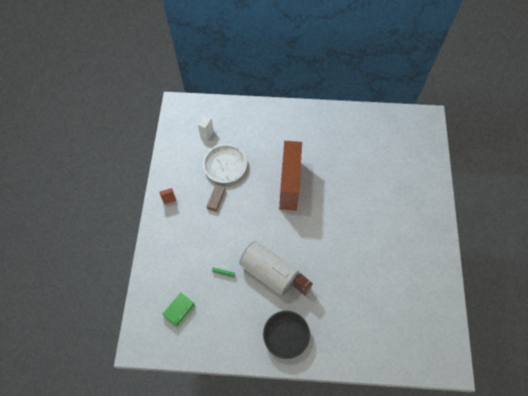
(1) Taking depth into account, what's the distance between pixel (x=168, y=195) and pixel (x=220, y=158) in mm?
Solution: 169 millimetres
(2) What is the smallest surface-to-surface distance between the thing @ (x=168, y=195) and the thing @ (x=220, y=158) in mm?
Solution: 90 millimetres
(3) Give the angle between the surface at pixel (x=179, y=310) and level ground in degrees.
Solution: 1 degree
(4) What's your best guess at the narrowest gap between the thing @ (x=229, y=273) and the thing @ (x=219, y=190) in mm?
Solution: 140 millimetres
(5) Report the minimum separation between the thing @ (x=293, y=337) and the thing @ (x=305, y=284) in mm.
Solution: 46 millimetres
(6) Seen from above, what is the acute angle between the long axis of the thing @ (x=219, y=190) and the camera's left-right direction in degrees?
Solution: 72 degrees
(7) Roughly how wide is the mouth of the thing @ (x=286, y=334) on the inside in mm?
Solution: 92 millimetres
